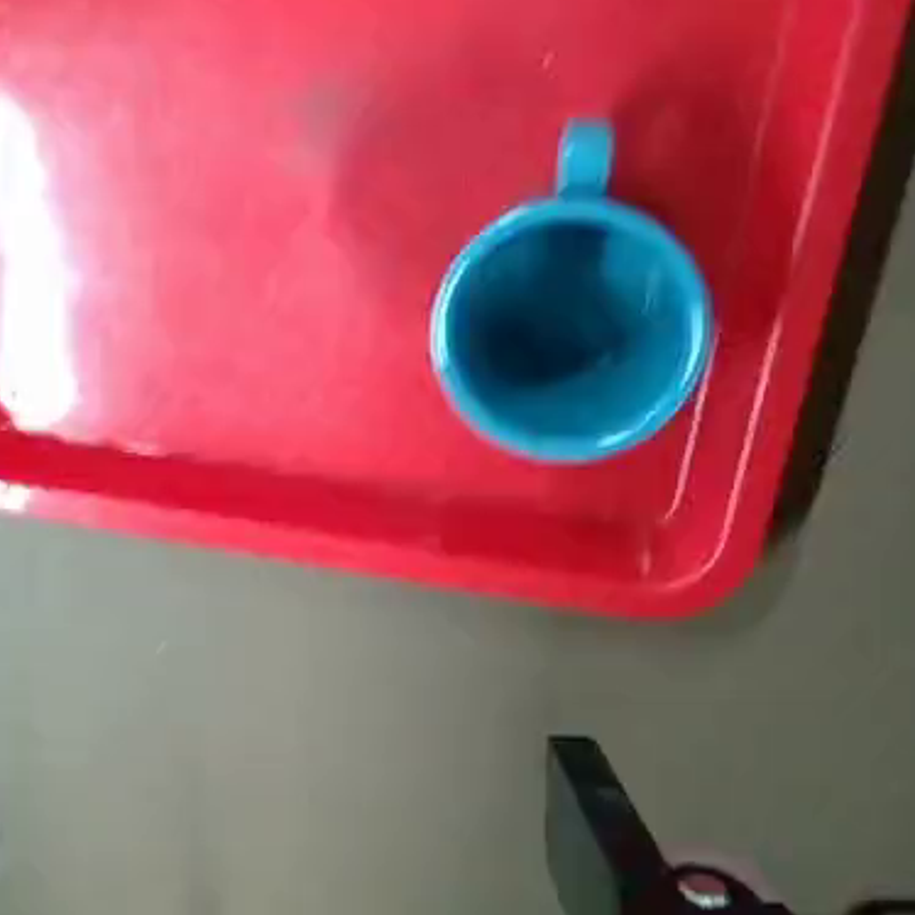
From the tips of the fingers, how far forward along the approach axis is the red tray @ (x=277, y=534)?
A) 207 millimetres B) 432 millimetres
A)
